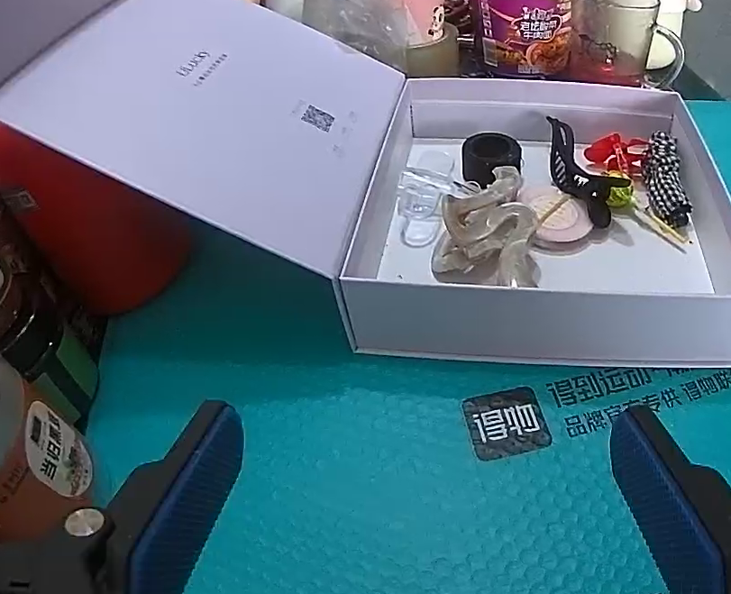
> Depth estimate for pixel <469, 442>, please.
about 26.5 centimetres
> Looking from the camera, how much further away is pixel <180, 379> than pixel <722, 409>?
about 7.0 centimetres
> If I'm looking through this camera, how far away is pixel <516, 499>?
about 23.9 centimetres
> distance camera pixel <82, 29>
about 29.5 centimetres
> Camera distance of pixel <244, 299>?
about 35.3 centimetres
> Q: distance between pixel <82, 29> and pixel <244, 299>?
about 21.1 centimetres
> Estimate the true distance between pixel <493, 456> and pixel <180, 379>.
about 18.4 centimetres
